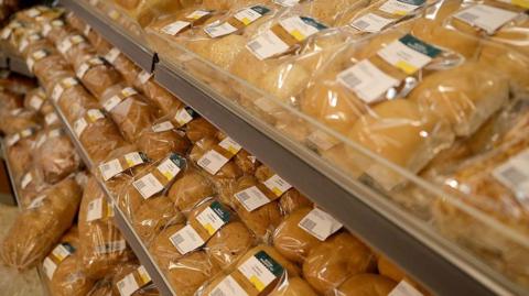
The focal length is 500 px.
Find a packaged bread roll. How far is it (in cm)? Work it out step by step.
Position in the image: (99, 233)
Edges: (90, 177), (105, 274)
Size in pixels = sqrt((105 - 90)^2 + (274 - 177)^2) = 98 px
Real size ≈ 19.4 cm
Depth = focal length * real size / size in pixels = 500 * 19.4 / 98 = 99.0 cm
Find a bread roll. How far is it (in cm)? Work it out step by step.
Position in the image: (463, 95)
Edges: (410, 98), (508, 91)
Size in pixels = sqrt((508 - 410)^2 + (98 - 91)^2) = 98 px
Real size ≈ 9.5 cm
Depth = focal length * real size / size in pixels = 500 * 9.5 / 98 = 48.5 cm
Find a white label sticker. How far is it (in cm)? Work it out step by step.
Position in the image: (486, 17)
Edges: (454, 14), (517, 15)
Size in pixels = sqrt((517 - 454)^2 + (15 - 14)^2) = 63 px
Real size ≈ 6.8 cm
Depth = focal length * real size / size in pixels = 500 * 6.8 / 63 = 54.0 cm
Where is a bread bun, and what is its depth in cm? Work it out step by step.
Position in the image: (336, 262)
Edges: (304, 277), (368, 248)
Size in pixels = sqrt((368 - 304)^2 + (277 - 248)^2) = 70 px
Real size ≈ 9.2 cm
Depth = focal length * real size / size in pixels = 500 * 9.2 / 70 = 65.7 cm
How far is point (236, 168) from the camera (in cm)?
86.6
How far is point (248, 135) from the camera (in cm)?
61.9
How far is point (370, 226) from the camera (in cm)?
47.3
